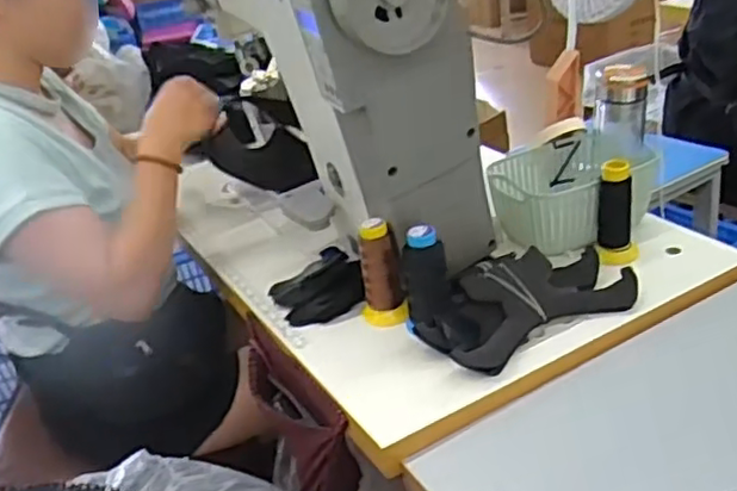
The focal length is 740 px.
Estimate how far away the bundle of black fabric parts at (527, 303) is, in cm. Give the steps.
Edge pixels: (412, 319), (638, 296)
True size: about 25.8 cm
Size in the image = sqrt((638 - 412)^2 + (319 - 296)^2) = 227 px
Distance from the camera = focal length * true size / size in the image = 740 * 25.8 / 227 = 84.1 cm
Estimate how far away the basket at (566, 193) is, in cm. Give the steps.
Edge pixels: (493, 209), (660, 161)
True size: about 23.1 cm
Size in the image = sqrt((660 - 493)^2 + (209 - 161)^2) = 174 px
Distance from the camera = focal length * true size / size in the image = 740 * 23.1 / 174 = 98.2 cm
